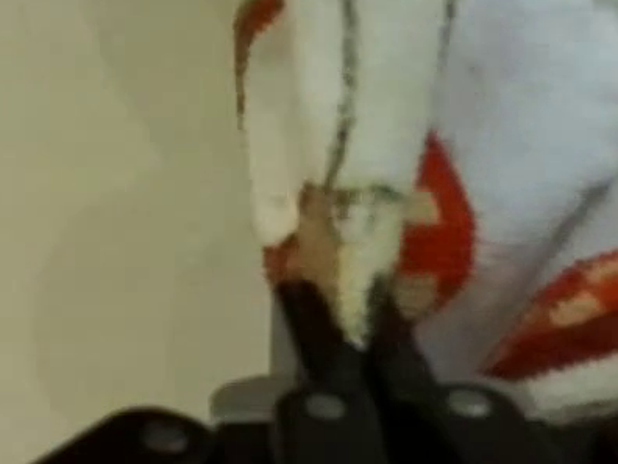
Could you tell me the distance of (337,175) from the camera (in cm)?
15.7

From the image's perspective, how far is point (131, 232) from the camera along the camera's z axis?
42.3 cm

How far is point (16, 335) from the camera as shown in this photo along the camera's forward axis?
39.4 centimetres

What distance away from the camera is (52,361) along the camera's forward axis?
1.264 ft

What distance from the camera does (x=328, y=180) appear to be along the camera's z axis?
157mm

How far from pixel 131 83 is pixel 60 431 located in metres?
0.17

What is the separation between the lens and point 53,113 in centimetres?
47.1

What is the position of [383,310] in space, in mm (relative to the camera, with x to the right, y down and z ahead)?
(9, 10, 157)

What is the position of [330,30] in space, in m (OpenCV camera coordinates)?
(0.003, -0.028, 0.160)

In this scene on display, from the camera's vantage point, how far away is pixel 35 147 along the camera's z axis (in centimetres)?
45.7

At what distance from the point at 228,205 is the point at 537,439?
311mm

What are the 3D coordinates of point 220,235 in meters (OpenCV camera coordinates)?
(-0.033, 0.001, 0.421)

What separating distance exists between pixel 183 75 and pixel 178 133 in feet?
0.12

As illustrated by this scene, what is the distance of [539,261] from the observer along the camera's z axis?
177 millimetres

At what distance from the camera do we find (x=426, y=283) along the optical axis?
0.562 feet

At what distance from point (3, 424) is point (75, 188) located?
0.355 feet
